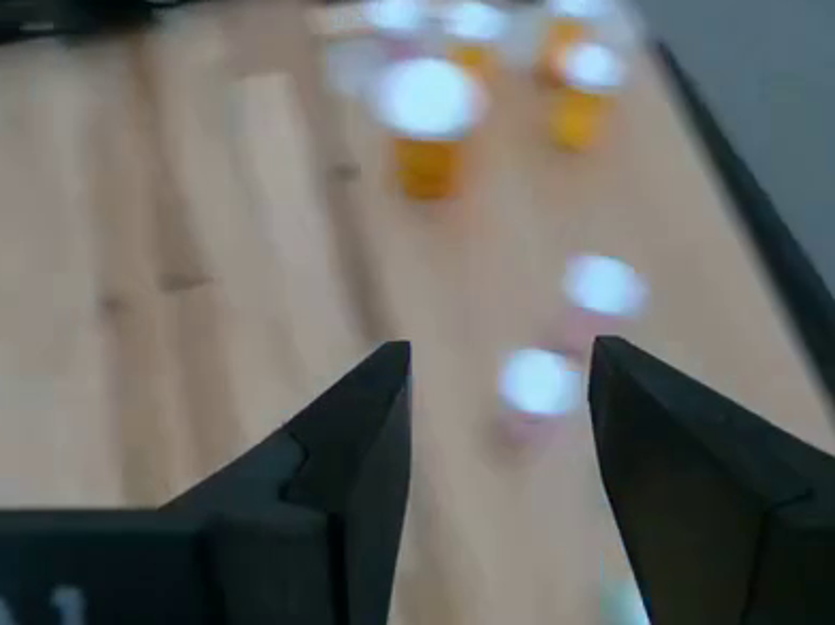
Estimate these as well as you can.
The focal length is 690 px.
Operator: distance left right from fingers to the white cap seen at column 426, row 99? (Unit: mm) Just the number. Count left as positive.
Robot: +17
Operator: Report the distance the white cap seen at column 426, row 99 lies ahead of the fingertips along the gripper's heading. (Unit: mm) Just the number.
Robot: 233
